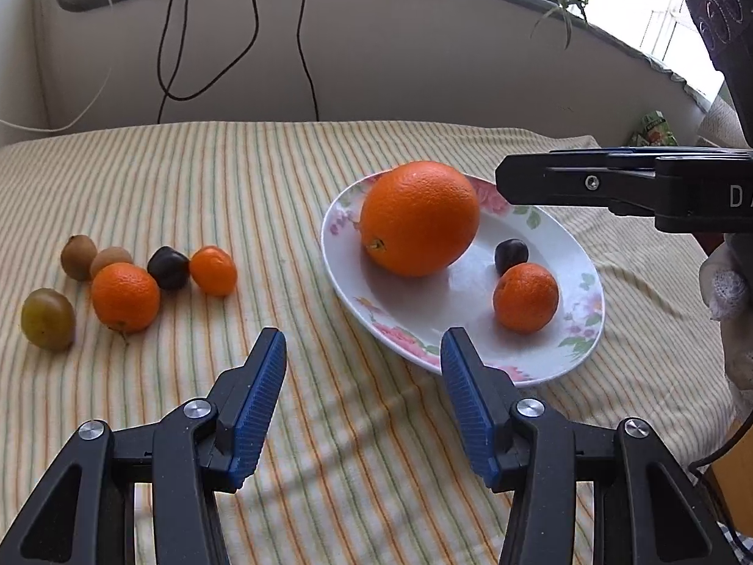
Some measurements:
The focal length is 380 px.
**Which lies at a shorter distance from the camera: the striped cloth located at (362, 518) or the large orange located at (420, 212)?**
The striped cloth

**Estimate the large orange located at (420, 212)'s real width, not how big it looks in the image. Answer in mm.**
66 millimetres

**How far away does the small dark fruit located at (169, 267) sit from the point where this was shot, in mm?**
185 millimetres

